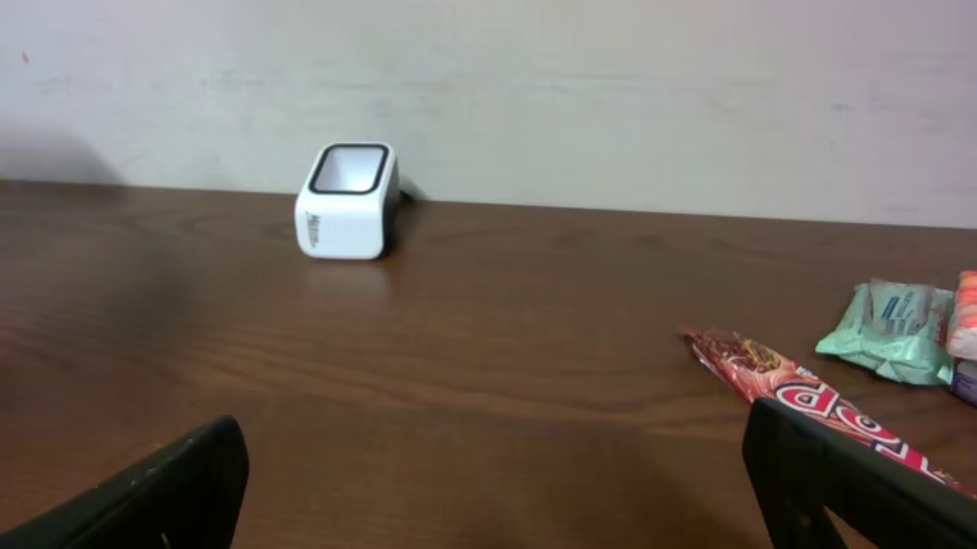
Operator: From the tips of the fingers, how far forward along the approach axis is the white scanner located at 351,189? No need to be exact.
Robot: For the fingertips to be even with the white scanner located at 351,189, the arm must advance 42 centimetres.
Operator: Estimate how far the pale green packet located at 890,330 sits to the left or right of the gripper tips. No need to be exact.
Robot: The lateral move that lines the hand up with the pale green packet located at 890,330 is 29 centimetres to the right.
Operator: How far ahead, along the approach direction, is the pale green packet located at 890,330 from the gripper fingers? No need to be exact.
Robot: Looking down the gripper's axis, the fingertips are behind the pale green packet located at 890,330 by 23 centimetres.
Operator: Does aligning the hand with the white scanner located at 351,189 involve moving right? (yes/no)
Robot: no
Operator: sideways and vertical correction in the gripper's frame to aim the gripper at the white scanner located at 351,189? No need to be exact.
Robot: The alignment correction needed for the white scanner located at 351,189 in gripper coordinates is 14 centimetres to the left and 6 centimetres down.
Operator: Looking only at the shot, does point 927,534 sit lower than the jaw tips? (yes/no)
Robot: Yes.
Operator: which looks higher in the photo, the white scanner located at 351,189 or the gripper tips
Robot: The white scanner located at 351,189 is higher in the photo.
